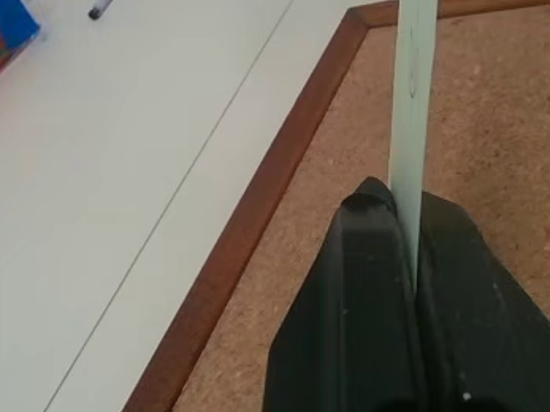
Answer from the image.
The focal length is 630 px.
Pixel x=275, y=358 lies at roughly 2.7in from the camera.
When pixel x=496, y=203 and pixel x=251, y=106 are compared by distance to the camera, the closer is pixel x=496, y=203.
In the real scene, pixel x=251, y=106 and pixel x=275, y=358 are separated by 10.2in, point to point.
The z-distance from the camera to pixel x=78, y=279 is 11.7in.
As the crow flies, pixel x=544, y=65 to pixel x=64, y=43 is 16.9in.
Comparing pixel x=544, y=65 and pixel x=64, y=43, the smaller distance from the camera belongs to pixel x=544, y=65.
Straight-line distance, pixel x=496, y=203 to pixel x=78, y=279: 7.6in.
